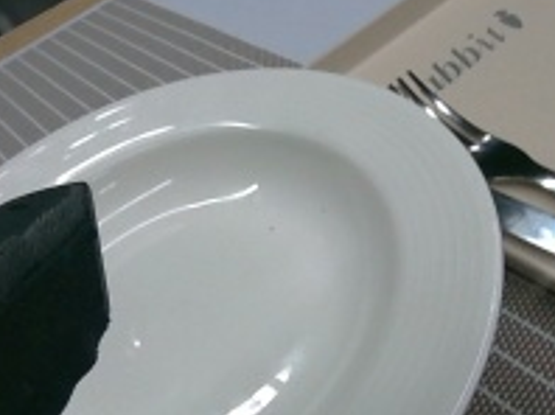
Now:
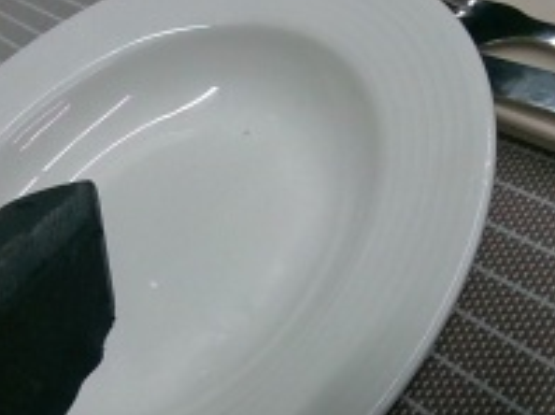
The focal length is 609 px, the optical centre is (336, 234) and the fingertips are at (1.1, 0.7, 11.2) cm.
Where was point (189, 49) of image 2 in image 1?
[228, 146]
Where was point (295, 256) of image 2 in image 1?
[314, 353]
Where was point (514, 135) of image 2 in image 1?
[520, 271]
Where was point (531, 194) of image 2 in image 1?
[535, 328]
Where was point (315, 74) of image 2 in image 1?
[342, 187]
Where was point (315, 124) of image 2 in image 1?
[338, 232]
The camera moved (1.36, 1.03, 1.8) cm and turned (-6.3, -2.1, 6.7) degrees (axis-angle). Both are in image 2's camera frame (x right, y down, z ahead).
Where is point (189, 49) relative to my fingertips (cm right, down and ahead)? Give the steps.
In image 1: (228, 146)
Lens distortion: small
Without the rotation = (228, 146) rotated by (6.3, 2.1, -6.7) degrees = (235, 89)
Disparity in x = 235 − 189 = 46 px
Pixels from centre = 235 − 336 = -101 px
Depth = (focal length × move right − pixels from centre × move ahead) / disparity = (609 × 1.36 − (-101) × 1.8) / 46 = (828.24 − (-181.8)) / 46 = 1010.04 / 46 = 22.0 cm
Right of the camera = (x − centre x) × depth / focal length = (189 − 336) × 22.0 / 609 = -5.3 cm
Down from the camera = (y − centre y) × depth / focal length = (49 − 234) × 22.0 / 609 = -6.7 cm
From the fingertips = (right, down, depth) − fingertips = (-5.3, -6.7, 22.0) − (1.1, 0.7, 11.2) = (-6.4, -7.4, 10.8) cm
Between the fingers? no
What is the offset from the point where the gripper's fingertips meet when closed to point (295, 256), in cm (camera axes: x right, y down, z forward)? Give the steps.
In image 1: (314, 353)
Lens distortion: small
Without the rotation = (314, 353) rotated by (6.3, 2.1, -6.7) degrees = (346, 285)
Disparity in x = 346 − 295 = 51 px
Pixels from centre = 346 − 336 = 10 px
Depth = (focal length × move right − pixels from centre × move ahead) / disparity = (609 × 1.36 − 10 × 1.8) / 51 = (828.24 − 18) / 51 = 810.24 / 51 = 15.9 cm
Right of the camera = (x − centre x) × depth / focal length = (295 − 336) × 15.9 / 609 = -1.1 cm
Down from the camera = (y − centre y) × depth / focal length = (256 − 234) × 15.9 / 609 = 0.6 cm
From the fingertips = (right, down, depth) − fingertips = (-1.1, 0.6, 15.9) − (1.1, 0.7, 11.2) = (-2.2, -0.1, 4.7) cm
Between the fingers? no
